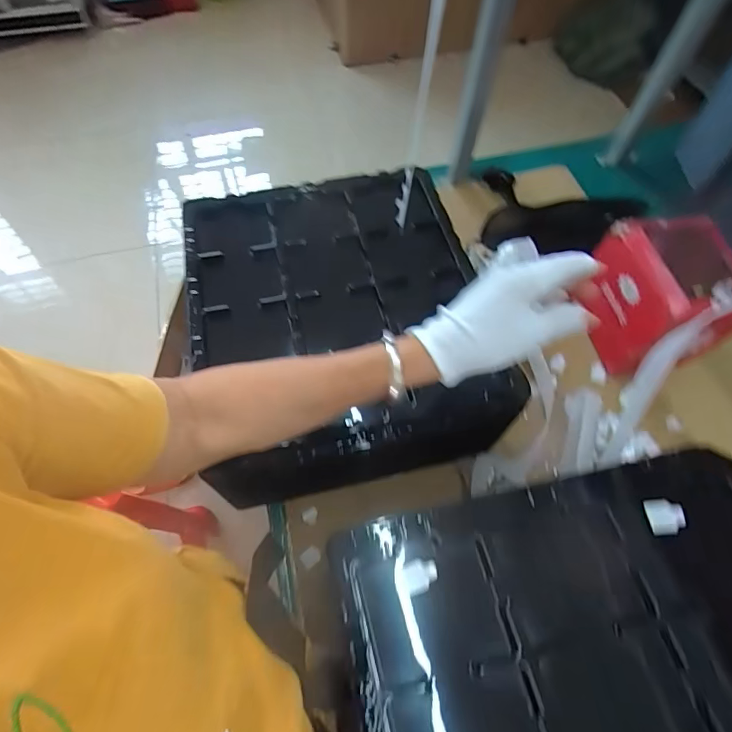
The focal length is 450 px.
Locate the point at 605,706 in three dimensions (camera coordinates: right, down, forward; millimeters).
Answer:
(163, 232, 328)

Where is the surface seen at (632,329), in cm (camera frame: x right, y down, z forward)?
(34.6, -4.9, 60.7)

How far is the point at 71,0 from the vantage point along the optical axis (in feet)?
5.811

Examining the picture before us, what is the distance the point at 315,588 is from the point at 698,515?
375mm

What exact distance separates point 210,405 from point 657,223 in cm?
57.8

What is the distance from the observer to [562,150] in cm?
86.7

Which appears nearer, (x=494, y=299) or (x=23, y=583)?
(x=23, y=583)

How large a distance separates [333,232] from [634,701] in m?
0.512

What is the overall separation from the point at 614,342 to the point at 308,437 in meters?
0.446

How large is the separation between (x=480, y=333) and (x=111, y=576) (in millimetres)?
262

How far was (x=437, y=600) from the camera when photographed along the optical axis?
0.391 metres

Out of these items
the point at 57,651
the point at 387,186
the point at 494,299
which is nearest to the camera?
the point at 57,651

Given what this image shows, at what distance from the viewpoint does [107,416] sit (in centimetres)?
26.1

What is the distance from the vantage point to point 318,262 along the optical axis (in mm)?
541

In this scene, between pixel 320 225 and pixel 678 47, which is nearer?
pixel 320 225

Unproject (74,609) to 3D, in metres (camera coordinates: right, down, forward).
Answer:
(-0.114, 0.094, 0.174)

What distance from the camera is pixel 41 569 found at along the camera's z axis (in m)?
0.171

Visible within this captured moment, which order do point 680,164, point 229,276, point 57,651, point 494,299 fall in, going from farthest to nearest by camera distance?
1. point 680,164
2. point 229,276
3. point 494,299
4. point 57,651

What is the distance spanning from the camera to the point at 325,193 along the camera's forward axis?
0.593 metres

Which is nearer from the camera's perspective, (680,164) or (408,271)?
(408,271)

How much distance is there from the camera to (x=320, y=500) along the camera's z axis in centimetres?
55.5

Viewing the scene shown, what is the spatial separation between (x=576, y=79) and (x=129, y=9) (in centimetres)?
216.9

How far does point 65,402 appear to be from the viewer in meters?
0.242
